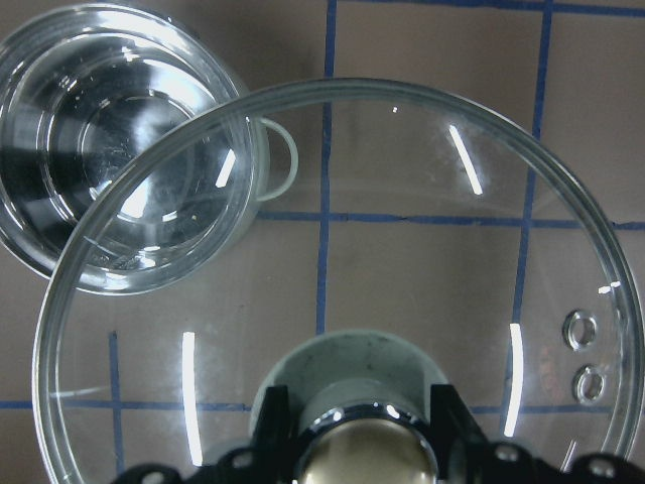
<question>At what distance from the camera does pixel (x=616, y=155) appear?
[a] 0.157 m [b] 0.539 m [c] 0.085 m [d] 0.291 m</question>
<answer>b</answer>
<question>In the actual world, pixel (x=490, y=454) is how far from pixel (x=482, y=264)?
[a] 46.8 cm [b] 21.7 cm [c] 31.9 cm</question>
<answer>a</answer>
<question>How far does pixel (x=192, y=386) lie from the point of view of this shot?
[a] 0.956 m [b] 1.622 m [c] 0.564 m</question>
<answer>c</answer>
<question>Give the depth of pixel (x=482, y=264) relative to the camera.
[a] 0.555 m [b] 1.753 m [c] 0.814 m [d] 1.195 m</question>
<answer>a</answer>
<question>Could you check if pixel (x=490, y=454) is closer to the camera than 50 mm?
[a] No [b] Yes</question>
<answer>a</answer>
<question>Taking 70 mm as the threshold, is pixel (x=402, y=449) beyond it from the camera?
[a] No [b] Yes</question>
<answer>b</answer>
